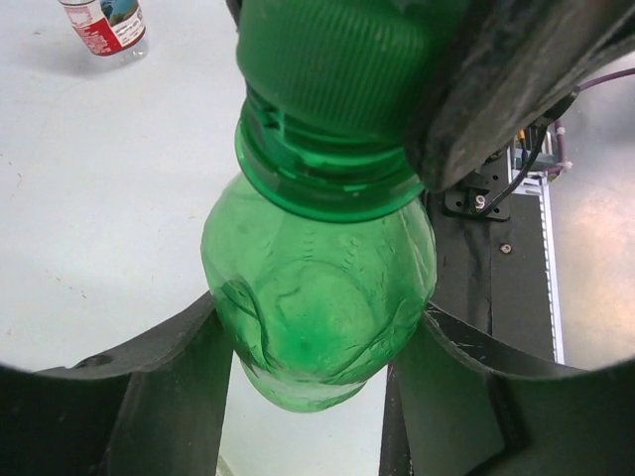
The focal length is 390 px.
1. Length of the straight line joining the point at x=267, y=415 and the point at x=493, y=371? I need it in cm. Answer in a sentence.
The distance of the point at x=267, y=415 from the point at x=493, y=371 is about 29.7 cm.
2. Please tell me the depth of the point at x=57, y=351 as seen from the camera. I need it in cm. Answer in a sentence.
The range from the camera to the point at x=57, y=351 is 33.4 cm.
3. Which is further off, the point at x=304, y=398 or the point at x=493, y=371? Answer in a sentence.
In this photo, of the point at x=304, y=398 and the point at x=493, y=371, the more distant one is the point at x=304, y=398.
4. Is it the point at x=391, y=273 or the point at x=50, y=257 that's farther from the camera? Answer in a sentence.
Of the two, the point at x=391, y=273 and the point at x=50, y=257, the farther is the point at x=50, y=257.
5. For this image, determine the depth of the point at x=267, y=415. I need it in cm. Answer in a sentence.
In camera coordinates, the point at x=267, y=415 has a depth of 32.5 cm.
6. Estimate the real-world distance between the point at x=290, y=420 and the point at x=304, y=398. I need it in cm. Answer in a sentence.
Taking depth into account, the point at x=290, y=420 and the point at x=304, y=398 are 22.7 cm apart.
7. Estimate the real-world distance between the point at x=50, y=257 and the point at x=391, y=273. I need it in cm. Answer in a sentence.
The vector from the point at x=50, y=257 to the point at x=391, y=273 has a length of 39.0 cm.
